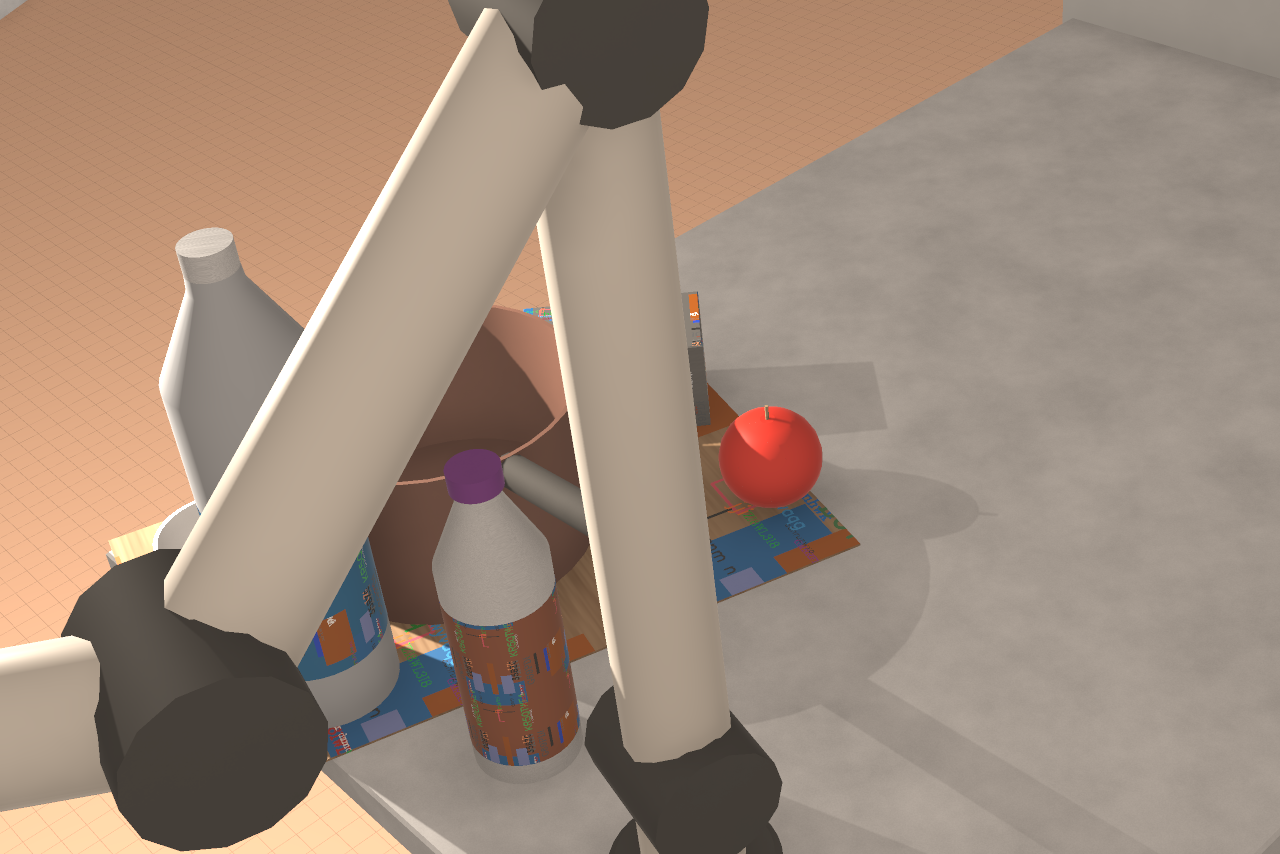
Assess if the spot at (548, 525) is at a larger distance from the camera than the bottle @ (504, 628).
yep
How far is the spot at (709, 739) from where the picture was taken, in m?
around 0.851 metres
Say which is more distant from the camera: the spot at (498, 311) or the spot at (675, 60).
the spot at (498, 311)
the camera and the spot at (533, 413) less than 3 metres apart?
yep
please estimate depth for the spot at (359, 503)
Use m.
around 0.604 metres
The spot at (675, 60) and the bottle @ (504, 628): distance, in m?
around 0.405 metres
